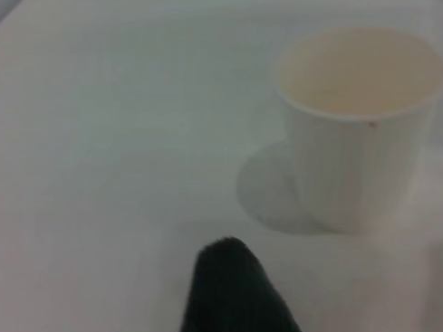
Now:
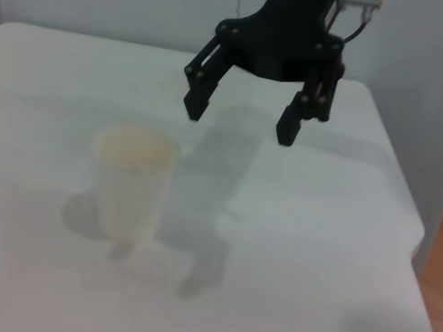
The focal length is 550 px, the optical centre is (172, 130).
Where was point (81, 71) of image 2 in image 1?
out of view
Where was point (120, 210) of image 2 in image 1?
[345, 190]
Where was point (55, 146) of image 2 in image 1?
[197, 83]
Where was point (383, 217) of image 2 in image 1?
out of view
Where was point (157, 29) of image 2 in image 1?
out of view
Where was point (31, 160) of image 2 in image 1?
[169, 113]
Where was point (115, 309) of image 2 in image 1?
out of view
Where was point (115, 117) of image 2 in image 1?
[268, 19]
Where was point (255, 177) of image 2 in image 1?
out of view
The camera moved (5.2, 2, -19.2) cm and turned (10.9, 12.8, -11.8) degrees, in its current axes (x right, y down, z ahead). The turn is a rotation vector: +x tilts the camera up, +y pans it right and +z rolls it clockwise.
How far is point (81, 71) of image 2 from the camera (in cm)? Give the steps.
In image 1: out of view, so can't triangulate
Depth ≈ 76.4 cm
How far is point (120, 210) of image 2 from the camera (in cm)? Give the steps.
In image 1: (345, 190)
Lens distortion: small
Without the rotation = (345, 190) rotated by (-10.9, -12.8, 11.8) degrees = (195, 317)
Parallax in y = 317 - 210 = 107 px
Pixels from centre = 317 - 130 = 187 px
Depth = (focal length × move down - pixels from centre × move ahead) / parallax = (550 × 2 - 187 × (-19.2)) / 107 = (1100 - (-3590.4)) / 107 = 4690.4 / 107 = 43.8 cm
